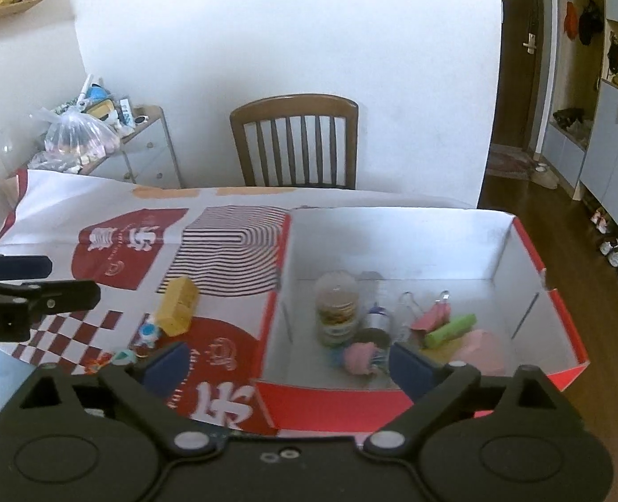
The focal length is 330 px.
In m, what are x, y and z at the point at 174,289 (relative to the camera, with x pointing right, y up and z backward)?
(-0.169, -0.048, -0.393)

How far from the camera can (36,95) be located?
31.85 inches

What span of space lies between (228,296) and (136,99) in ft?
3.89

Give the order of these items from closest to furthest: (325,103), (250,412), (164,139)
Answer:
1. (250,412)
2. (325,103)
3. (164,139)

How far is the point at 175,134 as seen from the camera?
4.094ft

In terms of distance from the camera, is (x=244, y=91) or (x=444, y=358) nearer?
(x=444, y=358)

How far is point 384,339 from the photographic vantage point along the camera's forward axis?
0.33 metres

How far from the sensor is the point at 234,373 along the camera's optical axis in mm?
336

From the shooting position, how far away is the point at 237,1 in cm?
88.7

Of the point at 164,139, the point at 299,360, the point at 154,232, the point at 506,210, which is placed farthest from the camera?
the point at 506,210

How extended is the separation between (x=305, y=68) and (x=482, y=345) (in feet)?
3.48

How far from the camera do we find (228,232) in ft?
1.65

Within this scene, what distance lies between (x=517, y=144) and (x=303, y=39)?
97.38 inches

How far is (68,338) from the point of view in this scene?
36.8 centimetres

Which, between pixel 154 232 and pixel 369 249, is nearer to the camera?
pixel 369 249

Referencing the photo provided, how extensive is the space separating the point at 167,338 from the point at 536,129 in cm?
311.1

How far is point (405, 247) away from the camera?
1.289 feet

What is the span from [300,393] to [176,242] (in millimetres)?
384

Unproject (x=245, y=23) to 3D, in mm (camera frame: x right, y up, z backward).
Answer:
(-206, 796, -944)

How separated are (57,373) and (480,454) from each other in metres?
0.10

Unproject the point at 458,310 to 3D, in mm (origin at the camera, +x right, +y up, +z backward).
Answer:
(187, -72, -379)

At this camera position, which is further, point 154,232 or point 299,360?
point 154,232

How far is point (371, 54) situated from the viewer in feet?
3.21
